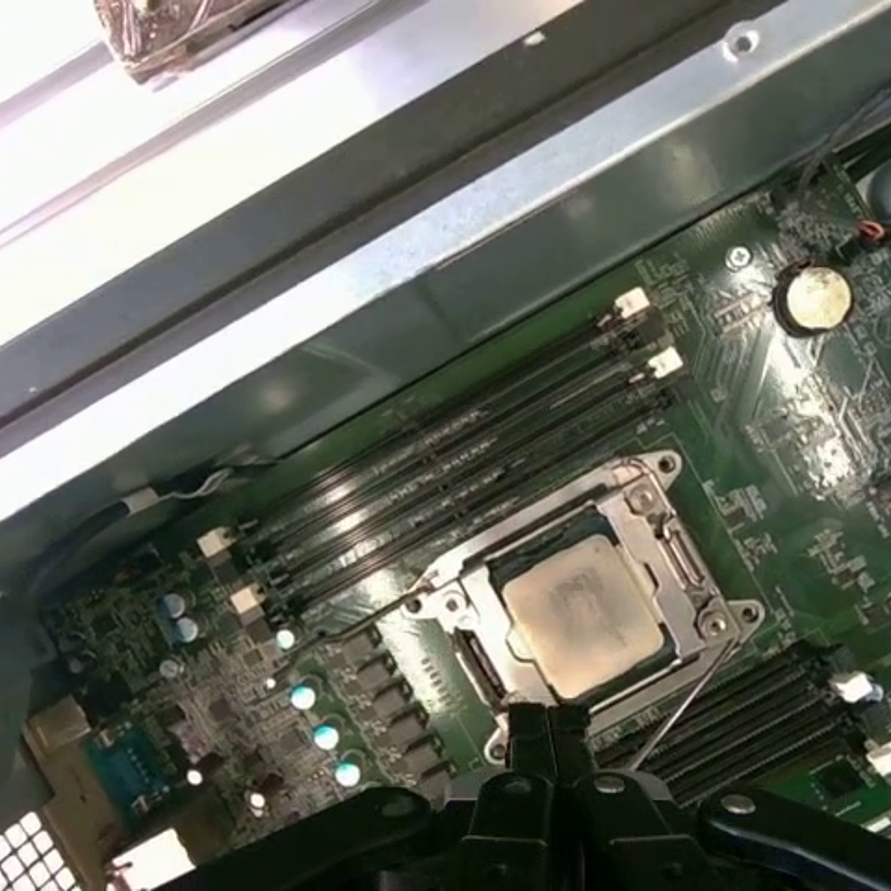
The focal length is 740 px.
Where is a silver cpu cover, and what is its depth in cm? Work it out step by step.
Pixel: (585, 602)
Edges: (468, 672), (695, 548)
Span in pixels = sqrt((695 - 468)^2 + (672 - 548)^2) = 259 px
Actual span: about 8.3 cm
Distance = focal length * actual span / span in pixels = 740 * 8.3 / 259 = 23.7 cm
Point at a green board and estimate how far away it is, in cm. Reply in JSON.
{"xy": [791, 431], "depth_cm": 23.7}
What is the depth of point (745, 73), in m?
0.09
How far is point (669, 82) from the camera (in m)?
0.09
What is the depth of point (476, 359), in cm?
23.7
